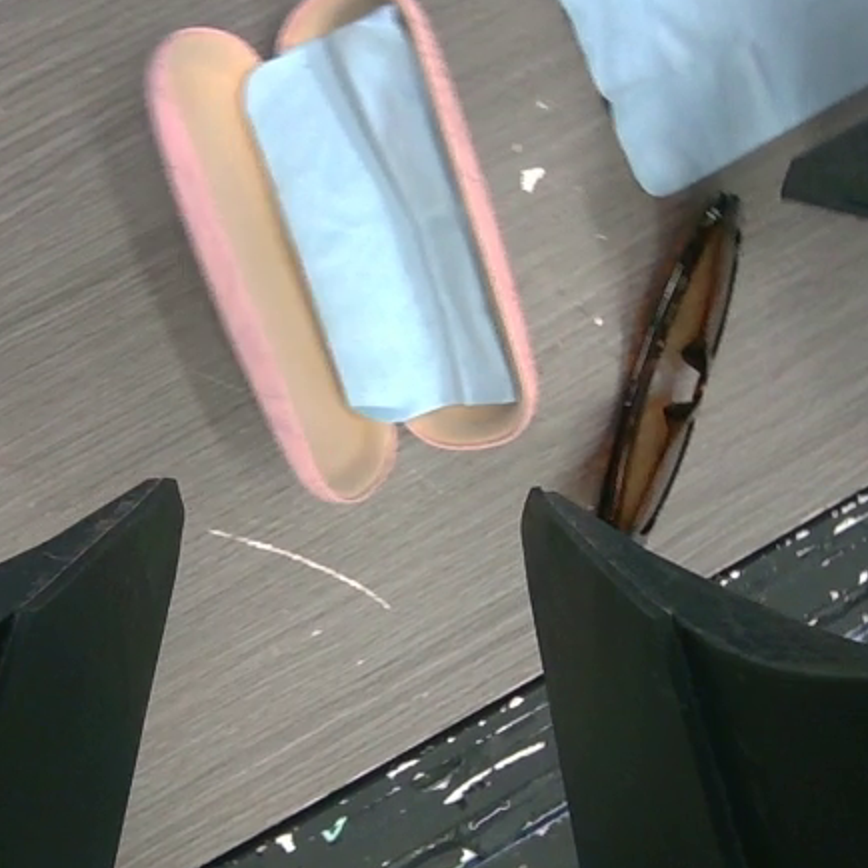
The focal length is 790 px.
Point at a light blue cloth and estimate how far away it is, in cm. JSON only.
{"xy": [341, 107], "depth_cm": 27.0}
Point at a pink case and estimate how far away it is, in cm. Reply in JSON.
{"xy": [341, 451], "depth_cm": 27.4}
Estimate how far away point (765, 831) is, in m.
0.064
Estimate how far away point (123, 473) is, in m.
0.291
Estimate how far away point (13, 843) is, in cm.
7.9
